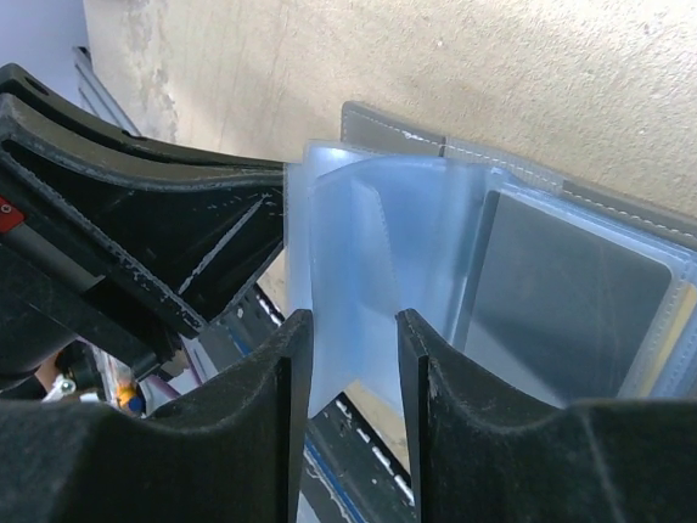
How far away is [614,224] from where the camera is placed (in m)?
0.12

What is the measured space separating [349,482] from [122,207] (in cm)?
20.5

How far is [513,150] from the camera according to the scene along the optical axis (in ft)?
0.47

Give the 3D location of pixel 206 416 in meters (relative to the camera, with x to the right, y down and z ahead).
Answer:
(-0.020, 0.022, 0.068)

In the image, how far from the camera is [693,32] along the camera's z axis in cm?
10.0

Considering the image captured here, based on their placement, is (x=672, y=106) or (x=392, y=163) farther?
(x=392, y=163)

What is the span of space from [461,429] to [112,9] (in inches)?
19.40

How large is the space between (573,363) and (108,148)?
0.16 metres

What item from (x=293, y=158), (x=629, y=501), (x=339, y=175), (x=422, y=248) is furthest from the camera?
(x=293, y=158)

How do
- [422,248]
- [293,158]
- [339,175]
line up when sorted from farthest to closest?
[293,158], [422,248], [339,175]

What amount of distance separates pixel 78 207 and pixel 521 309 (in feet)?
0.46

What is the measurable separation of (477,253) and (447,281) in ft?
0.05

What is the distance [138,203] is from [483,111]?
11.4 cm

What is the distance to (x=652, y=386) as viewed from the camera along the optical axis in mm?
124

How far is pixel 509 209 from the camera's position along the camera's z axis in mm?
146

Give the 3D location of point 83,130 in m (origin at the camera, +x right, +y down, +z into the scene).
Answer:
(-0.087, -0.043, 0.157)

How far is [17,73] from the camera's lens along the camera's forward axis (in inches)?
5.89

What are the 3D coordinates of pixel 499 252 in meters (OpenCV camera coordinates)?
(0.048, -0.003, 0.150)

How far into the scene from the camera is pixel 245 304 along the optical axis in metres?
0.34

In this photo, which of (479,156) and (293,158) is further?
(293,158)

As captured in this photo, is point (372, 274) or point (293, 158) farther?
point (293, 158)

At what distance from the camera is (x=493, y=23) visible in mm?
137

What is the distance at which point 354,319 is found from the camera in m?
0.16
